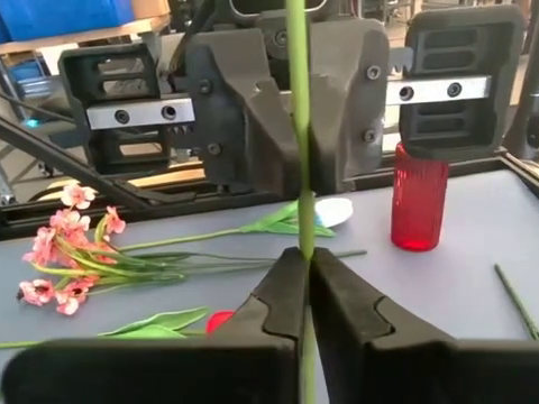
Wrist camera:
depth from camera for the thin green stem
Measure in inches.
The z-distance from the camera to the thin green stem is 3.7 inches.
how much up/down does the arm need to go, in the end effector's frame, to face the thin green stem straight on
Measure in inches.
The vertical component of the thin green stem's offset from the gripper axis, in the wrist image, is 1.8 inches up.
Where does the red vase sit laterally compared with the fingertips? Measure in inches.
The horizontal offset in the image from the tool tip to the red vase is 5.1 inches right.
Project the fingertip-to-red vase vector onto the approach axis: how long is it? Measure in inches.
Moving straight along its axis, the tool tip reaches the level of the red vase after 9.4 inches.
